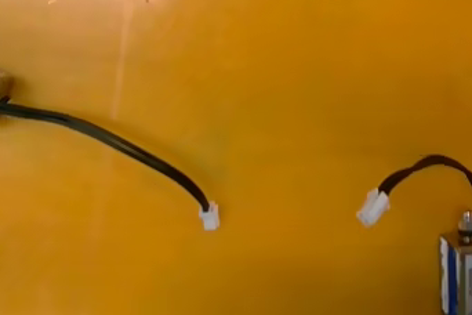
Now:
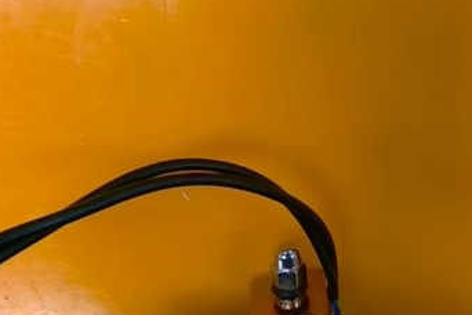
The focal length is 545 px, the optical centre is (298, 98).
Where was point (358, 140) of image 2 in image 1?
out of view
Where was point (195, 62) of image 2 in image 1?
[101, 304]
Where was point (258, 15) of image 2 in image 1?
[136, 286]
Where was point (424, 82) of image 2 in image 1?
out of view
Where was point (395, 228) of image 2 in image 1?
out of view
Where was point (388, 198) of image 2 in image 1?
out of view
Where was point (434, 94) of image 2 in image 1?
out of view
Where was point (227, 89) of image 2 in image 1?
out of view
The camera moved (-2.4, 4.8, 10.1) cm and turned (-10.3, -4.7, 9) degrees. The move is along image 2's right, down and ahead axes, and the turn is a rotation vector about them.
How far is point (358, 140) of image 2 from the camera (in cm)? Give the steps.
Match in image 1: out of view, so can't triangulate
Depth ~ 9.3 cm
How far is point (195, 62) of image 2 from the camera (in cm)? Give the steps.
Match in image 1: (101, 304)
Lens distortion: small
Without the rotation = (101, 304) rotated by (10.3, 4.7, -9) degrees = (183, 217)
Parallax in y = 217 - 62 = 155 px
Pixels from centre = 217 - 98 = 119 px
Depth = (focal length * move down - pixels from centre * move ahead) / parallax = (545 * 4.8 - 119 * 10.1) / 155 = (2616 - 1201.9) / 155 = 1414.1 / 155 = 9.1 cm
